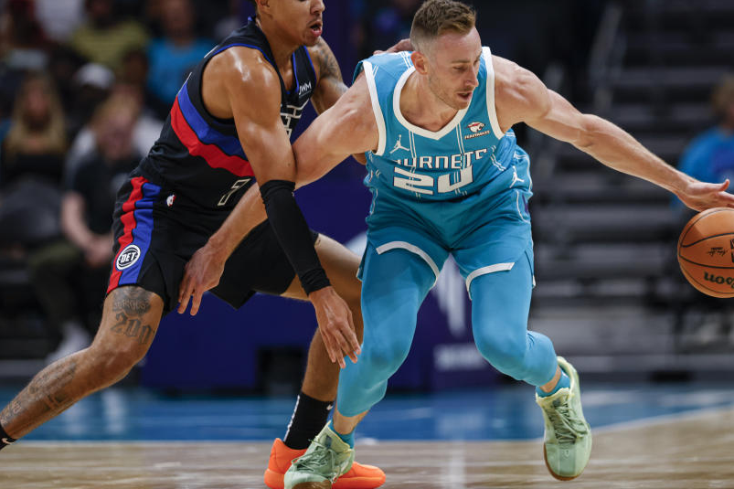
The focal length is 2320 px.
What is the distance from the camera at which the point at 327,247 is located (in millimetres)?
8516

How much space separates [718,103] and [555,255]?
3031 mm

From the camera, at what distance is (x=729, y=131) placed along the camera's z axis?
18070 millimetres

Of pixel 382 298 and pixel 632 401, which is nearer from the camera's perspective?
pixel 382 298

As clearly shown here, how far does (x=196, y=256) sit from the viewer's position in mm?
8134

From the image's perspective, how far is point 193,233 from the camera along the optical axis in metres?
8.35

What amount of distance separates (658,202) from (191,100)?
537 inches

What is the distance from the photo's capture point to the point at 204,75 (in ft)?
26.4

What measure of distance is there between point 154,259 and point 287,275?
64 cm

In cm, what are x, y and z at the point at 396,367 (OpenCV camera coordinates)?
(10, 41, 773)

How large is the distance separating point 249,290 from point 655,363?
1054 centimetres

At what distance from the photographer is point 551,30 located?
76.0 feet

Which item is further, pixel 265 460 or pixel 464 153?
pixel 265 460

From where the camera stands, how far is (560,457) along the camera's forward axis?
7.96 meters

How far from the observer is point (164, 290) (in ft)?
26.3

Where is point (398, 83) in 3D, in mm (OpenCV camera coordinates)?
(103, -533, 7671)

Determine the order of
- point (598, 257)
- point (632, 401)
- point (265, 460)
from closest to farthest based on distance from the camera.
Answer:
1. point (265, 460)
2. point (632, 401)
3. point (598, 257)

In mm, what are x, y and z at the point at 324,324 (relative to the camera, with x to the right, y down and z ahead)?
(-133, 247, 7196)

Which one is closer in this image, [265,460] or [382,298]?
[382,298]

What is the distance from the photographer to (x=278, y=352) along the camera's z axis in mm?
16675

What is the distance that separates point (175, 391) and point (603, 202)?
5947 millimetres

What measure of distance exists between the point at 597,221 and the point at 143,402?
6154mm

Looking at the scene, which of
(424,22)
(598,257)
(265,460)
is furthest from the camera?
(598,257)
